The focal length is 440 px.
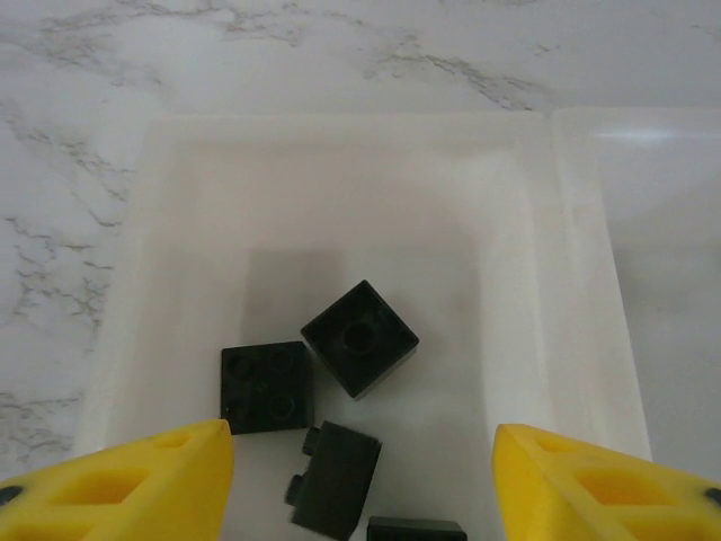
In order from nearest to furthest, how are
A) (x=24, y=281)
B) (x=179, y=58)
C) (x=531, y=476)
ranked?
(x=531, y=476) < (x=24, y=281) < (x=179, y=58)

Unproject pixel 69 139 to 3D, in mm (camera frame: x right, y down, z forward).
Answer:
(-154, -71, 232)

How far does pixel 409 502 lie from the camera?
0.16m

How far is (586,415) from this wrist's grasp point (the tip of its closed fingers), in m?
0.05

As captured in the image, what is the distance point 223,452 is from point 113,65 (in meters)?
0.25

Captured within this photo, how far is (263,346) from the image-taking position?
166 mm

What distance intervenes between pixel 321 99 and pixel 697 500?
8.74 inches

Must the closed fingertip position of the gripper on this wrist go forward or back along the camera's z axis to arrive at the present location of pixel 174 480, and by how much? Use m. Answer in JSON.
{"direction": "back", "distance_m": 0.026}

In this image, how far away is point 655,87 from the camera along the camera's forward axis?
0.739 ft

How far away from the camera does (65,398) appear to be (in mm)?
185

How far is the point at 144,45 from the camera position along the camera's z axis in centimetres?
25.3

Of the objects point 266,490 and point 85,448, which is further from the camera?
point 266,490

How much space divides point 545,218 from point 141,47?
25.0cm

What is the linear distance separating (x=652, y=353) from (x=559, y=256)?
100 mm

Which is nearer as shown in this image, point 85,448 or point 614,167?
point 85,448

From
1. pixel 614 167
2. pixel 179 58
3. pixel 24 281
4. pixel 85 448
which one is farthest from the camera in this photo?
pixel 179 58

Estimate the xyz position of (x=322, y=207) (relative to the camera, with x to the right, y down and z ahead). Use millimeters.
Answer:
(-14, -25, 165)

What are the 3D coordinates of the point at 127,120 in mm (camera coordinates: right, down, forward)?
(-124, -82, 235)

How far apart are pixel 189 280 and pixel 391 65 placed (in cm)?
16.5

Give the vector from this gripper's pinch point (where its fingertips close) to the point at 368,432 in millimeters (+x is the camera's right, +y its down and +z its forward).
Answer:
(3, 26, 80)

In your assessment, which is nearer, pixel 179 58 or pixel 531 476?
pixel 531 476

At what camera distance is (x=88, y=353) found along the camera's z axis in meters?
0.19

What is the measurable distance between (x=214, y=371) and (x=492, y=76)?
0.656 ft

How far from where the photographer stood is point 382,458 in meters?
0.17

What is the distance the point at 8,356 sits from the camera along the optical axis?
193 mm

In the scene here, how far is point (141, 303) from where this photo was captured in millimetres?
116

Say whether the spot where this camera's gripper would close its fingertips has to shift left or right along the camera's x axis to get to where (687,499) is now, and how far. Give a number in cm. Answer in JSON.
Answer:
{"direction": "right", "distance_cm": 4.5}
